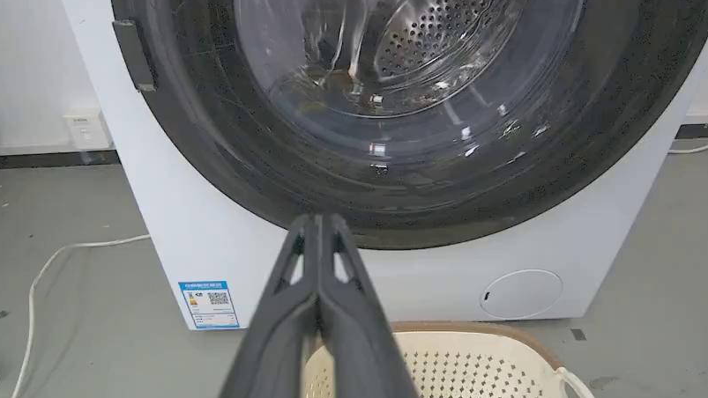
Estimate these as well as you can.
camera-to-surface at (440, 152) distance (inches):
18.4
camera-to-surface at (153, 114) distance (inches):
16.6
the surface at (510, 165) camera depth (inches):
17.3
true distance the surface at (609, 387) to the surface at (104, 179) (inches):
44.5
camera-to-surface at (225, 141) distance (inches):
16.2
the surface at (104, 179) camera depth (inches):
41.4
